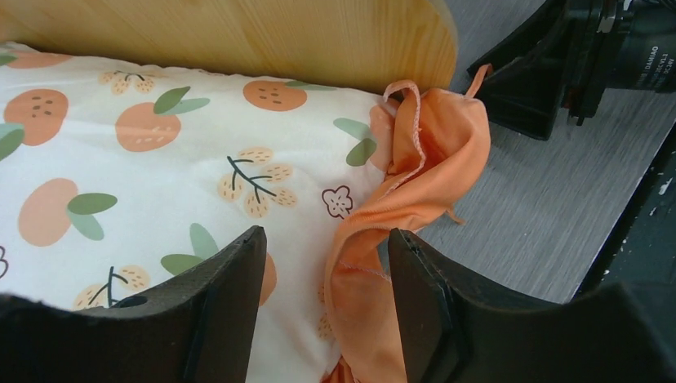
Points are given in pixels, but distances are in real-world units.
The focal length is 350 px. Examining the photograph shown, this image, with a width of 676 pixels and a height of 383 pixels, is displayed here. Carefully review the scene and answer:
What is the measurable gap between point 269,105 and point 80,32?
14.7 cm

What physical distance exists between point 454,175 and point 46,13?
26.7 centimetres

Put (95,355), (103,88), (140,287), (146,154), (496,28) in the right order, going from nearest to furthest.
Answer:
(95,355)
(140,287)
(146,154)
(103,88)
(496,28)

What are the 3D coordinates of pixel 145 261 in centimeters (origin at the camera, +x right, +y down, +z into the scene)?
(-9.0, 3.3, 16.5)

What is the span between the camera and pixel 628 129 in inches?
12.48

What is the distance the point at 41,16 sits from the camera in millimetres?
226

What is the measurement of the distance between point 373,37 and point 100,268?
7.04 inches

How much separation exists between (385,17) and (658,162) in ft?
0.986

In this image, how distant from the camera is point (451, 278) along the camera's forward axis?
90 mm

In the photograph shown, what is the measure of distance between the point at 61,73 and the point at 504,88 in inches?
11.88

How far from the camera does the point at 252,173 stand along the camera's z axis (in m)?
0.188

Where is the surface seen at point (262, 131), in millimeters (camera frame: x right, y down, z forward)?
(-42, -33, 197)

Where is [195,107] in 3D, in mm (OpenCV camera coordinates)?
(-81, -48, 200)

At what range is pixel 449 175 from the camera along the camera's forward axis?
174 millimetres

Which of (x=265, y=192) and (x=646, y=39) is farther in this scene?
(x=646, y=39)

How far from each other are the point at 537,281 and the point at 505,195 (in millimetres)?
78

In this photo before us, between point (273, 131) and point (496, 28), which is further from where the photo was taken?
point (496, 28)

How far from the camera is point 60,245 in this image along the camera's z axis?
0.569ft

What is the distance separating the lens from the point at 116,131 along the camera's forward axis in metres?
0.193

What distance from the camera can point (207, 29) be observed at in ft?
0.681

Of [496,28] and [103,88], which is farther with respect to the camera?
[496,28]

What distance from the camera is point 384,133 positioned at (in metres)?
0.225

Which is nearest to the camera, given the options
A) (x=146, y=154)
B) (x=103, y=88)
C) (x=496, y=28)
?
(x=146, y=154)
